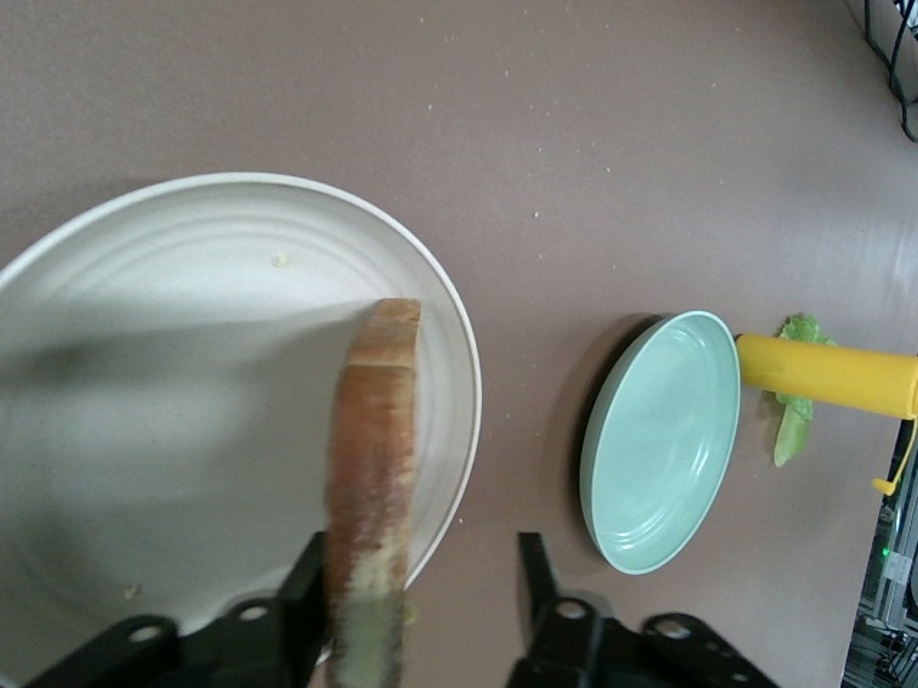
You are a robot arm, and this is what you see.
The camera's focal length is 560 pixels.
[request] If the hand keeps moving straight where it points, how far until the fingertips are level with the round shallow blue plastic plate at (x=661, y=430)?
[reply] Still 10.8 in.
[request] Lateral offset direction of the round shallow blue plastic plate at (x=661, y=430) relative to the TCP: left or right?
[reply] Right, that's it.
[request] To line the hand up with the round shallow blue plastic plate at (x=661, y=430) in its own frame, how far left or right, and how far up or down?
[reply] You'd move 6.6 in right and 1.0 in down.
